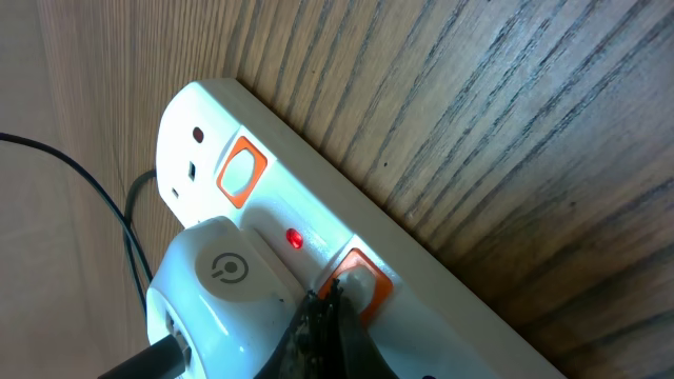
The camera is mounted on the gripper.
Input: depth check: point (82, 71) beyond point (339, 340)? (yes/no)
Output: Yes
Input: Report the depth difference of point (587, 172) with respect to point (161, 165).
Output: -7.7 cm
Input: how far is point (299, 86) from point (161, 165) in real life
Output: 7.5 cm
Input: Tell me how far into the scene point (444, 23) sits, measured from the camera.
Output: 8.2 cm
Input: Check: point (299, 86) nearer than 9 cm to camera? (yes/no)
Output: No
